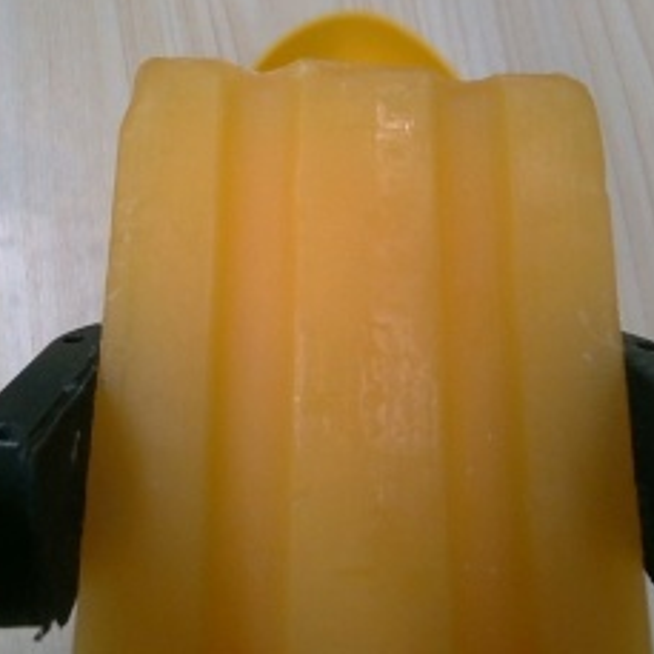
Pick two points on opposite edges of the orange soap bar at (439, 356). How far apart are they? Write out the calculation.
Real size ≈ 6.4 cm
Endpoints: (104, 356), (621, 356)
Apparent size = 621 - 104 = 517 px
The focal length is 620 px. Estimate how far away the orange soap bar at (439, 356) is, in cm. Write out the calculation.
Distance = focal length × real size / apparent size = 620 × 6.4 / 517 = 7.7 cm
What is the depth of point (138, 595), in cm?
7.1
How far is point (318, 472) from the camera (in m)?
0.071
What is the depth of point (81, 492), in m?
0.075
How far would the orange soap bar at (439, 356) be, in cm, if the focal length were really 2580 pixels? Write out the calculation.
Distance = focal length × real size / apparent size = 2580 × 6.4 / 517 = 31.9 cm
